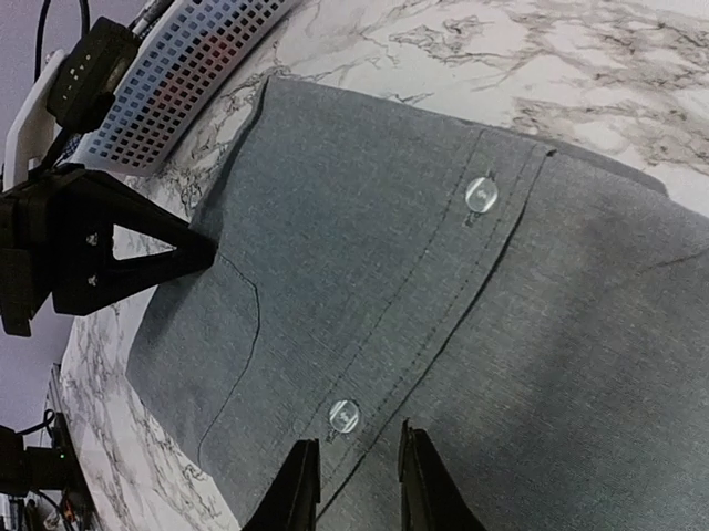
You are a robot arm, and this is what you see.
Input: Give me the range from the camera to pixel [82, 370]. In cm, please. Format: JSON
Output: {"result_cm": 41.7}
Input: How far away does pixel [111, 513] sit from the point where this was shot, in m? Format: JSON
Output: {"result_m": 0.294}
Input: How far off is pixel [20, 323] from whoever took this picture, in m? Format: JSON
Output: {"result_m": 0.128}
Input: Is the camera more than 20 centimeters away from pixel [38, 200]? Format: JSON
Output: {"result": false}
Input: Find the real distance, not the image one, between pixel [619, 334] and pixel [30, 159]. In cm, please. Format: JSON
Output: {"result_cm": 25.4}
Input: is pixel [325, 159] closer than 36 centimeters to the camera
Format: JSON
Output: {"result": true}
